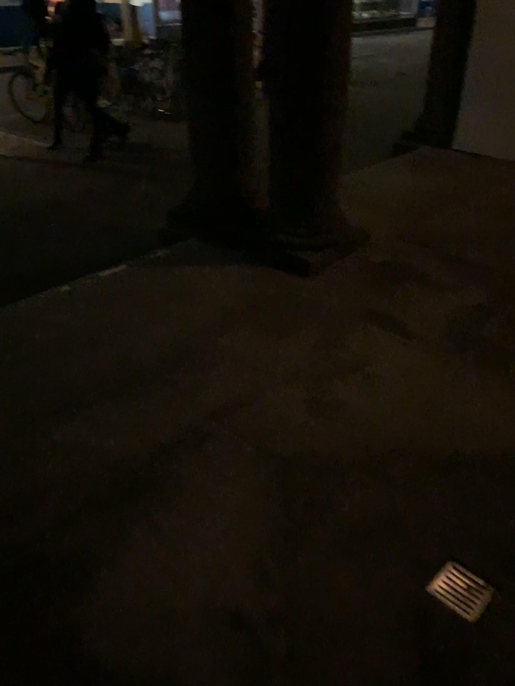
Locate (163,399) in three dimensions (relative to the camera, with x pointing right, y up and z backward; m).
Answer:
(-0.37, -0.25, -2.24)

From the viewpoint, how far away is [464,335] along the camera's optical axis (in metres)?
2.63

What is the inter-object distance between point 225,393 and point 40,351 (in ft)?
3.00

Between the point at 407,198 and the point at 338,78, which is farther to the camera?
the point at 407,198

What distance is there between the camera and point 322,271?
10.5ft

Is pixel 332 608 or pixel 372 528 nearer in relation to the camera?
pixel 332 608

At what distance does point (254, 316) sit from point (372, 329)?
1.88 ft

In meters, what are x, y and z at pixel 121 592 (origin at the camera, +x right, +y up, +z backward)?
(-0.37, -0.70, -1.53)

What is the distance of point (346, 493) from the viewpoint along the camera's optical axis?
1.83 metres

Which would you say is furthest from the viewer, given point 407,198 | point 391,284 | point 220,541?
point 407,198

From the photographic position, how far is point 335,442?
2031mm

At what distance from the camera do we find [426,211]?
13.1 ft

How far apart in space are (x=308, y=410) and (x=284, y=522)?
0.54 m

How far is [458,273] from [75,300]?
6.90 feet

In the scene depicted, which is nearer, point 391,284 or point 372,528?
point 372,528

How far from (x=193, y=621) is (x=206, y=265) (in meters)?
2.21

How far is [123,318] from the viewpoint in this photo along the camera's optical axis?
279 centimetres

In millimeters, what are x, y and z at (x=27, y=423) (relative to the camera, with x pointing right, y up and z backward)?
(-862, -330, -2131)

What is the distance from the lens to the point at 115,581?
5.13ft

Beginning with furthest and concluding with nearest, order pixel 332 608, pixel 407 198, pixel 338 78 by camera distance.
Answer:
pixel 407 198
pixel 338 78
pixel 332 608

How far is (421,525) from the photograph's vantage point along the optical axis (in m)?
1.72

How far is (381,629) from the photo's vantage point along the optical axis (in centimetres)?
145

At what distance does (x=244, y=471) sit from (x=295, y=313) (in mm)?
1084
